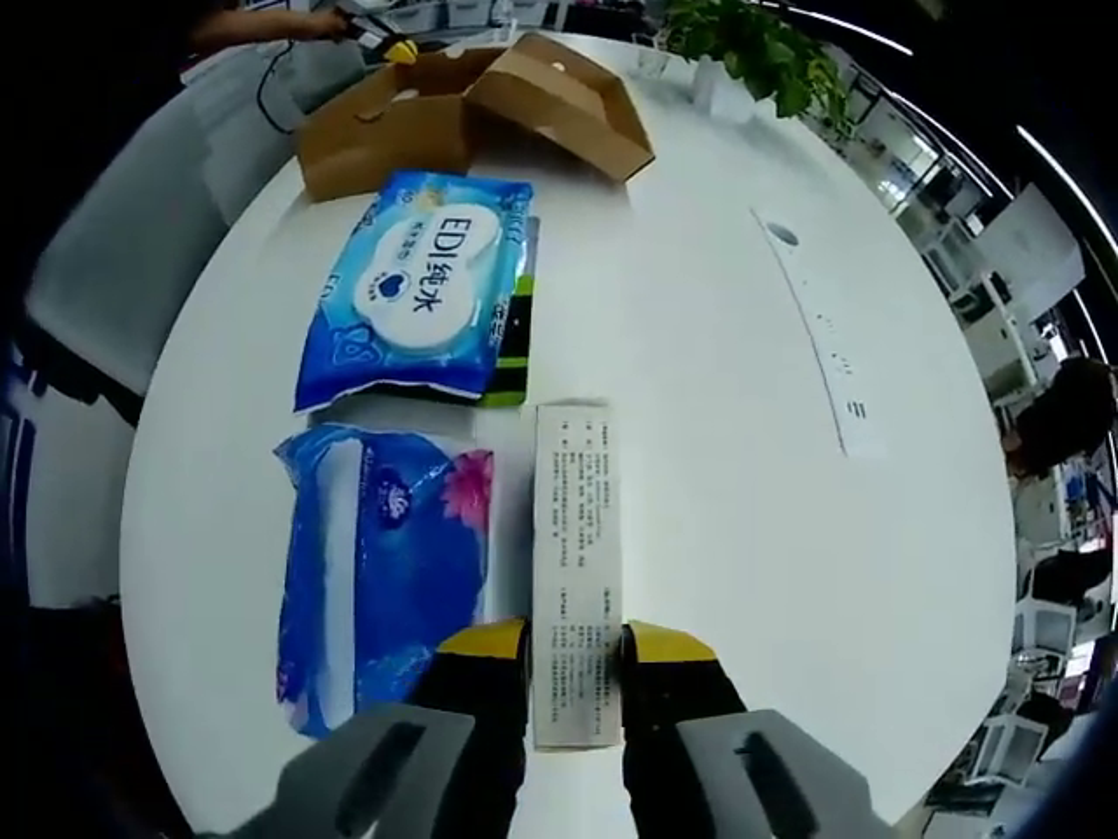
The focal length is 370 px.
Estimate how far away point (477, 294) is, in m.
0.171
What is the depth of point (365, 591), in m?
0.093
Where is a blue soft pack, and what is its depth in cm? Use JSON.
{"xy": [413, 305], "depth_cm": 16.4}
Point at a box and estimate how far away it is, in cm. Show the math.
Location: (577, 558)
Edge pixels: (533, 577), (621, 577)
Size in pixels = 621 - 533 = 88 px
Actual size ~ 2.7 cm
Distance from the camera = focal length * actual size / size in pixels = 370 * 2.7 / 88 = 11.4 cm
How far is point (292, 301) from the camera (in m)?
0.188
